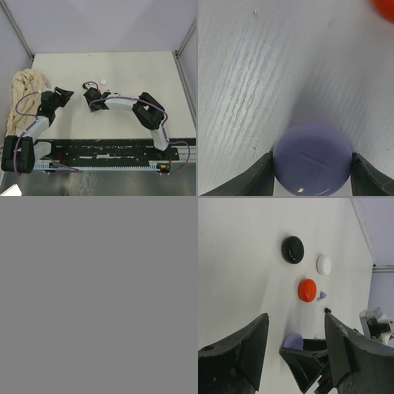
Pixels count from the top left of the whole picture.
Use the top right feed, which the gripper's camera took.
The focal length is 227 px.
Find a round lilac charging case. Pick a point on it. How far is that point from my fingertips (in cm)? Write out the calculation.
Where the fingertips would meet: pixel (313, 157), depth ≈ 14.9 cm
Round lilac charging case: pixel (311, 154), depth ≈ 13.0 cm
Ahead = object depth - fingertip depth = 13.0 - 14.9 = -1.9 cm
Right of the fingertips ≈ -0.1 cm
Down from the fingertips ≈ -0.4 cm
Straight-line distance = √(ahead² + right² + down²) = √((-1.9)² + (-0.1)² + (-0.4)²) = 1.9 cm
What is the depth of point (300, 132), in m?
0.13
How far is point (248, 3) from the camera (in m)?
0.12
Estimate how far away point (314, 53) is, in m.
0.13
